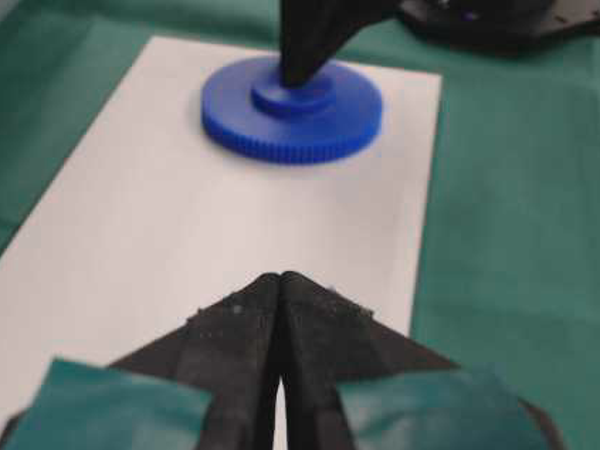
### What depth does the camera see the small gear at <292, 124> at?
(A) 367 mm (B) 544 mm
(B) 544 mm

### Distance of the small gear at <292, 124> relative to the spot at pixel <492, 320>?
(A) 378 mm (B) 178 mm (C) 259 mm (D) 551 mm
(B) 178 mm

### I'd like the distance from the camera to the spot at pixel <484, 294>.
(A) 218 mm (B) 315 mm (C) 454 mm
(C) 454 mm

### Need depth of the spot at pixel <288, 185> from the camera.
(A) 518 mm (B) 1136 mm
(A) 518 mm

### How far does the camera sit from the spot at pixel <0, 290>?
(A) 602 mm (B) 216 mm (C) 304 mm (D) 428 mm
(D) 428 mm

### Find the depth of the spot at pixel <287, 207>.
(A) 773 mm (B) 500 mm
(B) 500 mm

